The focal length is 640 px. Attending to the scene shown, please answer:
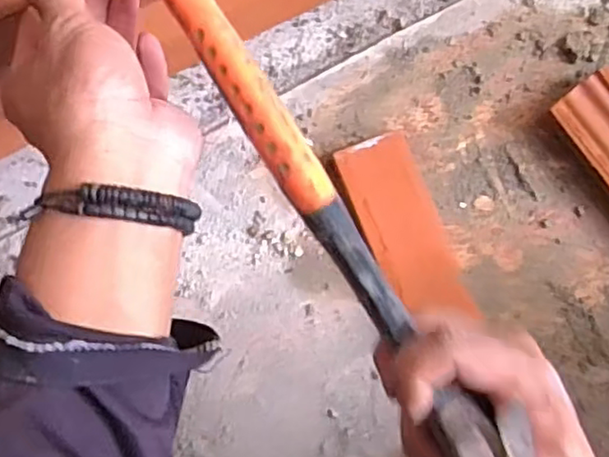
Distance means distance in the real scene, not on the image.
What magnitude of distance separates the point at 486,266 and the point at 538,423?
258 millimetres

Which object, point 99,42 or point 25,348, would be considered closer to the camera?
point 25,348

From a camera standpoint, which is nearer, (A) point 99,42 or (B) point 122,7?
(A) point 99,42

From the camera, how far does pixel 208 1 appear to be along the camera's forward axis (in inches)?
11.82

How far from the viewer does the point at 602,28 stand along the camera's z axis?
0.518m

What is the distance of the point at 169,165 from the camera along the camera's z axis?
277 millimetres

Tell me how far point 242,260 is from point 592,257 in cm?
27.8

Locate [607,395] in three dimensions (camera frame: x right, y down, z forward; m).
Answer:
(0.232, 0.127, 0.485)

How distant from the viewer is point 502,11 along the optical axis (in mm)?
520

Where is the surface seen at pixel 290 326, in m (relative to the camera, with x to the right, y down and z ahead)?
(-0.010, 0.075, 0.507)

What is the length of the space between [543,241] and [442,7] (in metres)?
0.213

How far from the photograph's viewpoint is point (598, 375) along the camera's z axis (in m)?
0.488

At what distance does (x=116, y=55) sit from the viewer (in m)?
0.268

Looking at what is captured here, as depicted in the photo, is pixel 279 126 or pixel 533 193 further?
pixel 533 193

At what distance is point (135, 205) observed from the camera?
25.6 centimetres

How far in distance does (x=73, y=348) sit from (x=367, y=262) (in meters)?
0.123

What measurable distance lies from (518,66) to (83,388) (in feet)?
1.389

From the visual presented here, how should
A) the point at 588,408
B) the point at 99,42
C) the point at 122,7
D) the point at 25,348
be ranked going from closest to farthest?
the point at 25,348, the point at 99,42, the point at 122,7, the point at 588,408

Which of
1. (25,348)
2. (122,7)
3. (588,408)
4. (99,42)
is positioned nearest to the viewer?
(25,348)

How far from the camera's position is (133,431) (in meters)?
0.256

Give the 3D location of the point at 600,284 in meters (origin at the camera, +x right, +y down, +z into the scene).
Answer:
(0.235, 0.044, 0.498)

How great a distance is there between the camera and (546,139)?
0.511m

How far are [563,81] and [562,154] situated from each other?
62 millimetres
